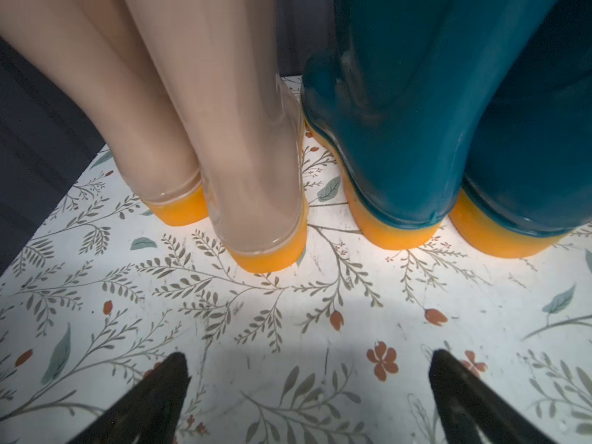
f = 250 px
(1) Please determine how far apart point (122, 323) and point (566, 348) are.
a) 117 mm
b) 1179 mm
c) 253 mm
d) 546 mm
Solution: c)
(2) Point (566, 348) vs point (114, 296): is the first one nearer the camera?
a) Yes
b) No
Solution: a)
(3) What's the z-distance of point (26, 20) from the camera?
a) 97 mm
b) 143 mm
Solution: a)
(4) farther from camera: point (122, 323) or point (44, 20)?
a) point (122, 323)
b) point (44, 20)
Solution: a)
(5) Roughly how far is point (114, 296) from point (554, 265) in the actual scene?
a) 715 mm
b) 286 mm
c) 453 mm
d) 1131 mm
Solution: b)
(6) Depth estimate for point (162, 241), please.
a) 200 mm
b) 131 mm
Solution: a)
